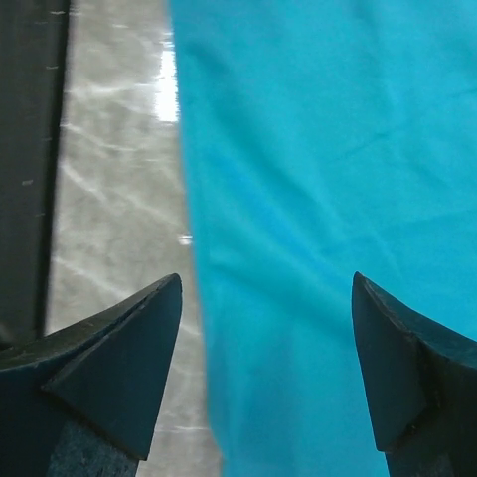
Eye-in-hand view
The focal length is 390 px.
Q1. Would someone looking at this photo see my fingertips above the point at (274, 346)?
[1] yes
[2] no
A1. 1

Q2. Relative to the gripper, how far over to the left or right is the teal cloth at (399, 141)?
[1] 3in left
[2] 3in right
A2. 2

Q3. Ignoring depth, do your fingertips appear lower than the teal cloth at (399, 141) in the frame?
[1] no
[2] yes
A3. 2

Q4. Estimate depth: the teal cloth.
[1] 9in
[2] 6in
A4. 1

